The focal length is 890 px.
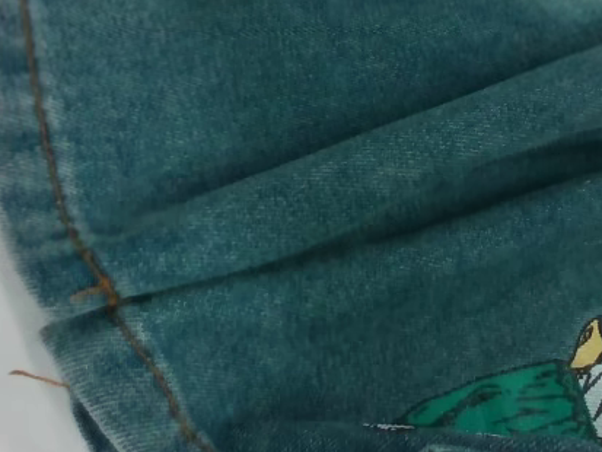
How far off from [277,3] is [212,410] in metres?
0.109

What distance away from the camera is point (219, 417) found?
201mm

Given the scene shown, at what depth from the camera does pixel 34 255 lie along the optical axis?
199mm

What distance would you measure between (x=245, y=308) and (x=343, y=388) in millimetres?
32

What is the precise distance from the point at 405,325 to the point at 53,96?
0.336ft

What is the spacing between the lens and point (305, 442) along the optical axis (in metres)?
0.201

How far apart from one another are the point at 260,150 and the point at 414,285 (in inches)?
2.05

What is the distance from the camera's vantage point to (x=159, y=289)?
0.197 meters

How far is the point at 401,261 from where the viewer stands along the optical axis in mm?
222

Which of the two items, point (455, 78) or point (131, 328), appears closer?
point (131, 328)

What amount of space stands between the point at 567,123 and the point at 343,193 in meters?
0.064

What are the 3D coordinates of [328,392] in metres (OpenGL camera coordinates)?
(0.007, -0.041, -0.214)

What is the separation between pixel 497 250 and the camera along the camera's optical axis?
0.233m

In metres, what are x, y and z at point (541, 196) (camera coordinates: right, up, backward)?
(0.065, 0.008, -0.239)

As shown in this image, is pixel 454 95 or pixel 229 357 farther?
pixel 454 95

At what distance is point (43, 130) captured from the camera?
210 millimetres

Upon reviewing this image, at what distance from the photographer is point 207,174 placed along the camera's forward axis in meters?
0.221

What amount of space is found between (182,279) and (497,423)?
9.1 centimetres

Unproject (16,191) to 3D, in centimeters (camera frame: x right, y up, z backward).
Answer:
(-6.4, 0.8, -20.4)

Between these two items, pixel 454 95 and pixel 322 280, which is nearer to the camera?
pixel 322 280

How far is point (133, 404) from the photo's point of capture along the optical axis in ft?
0.640
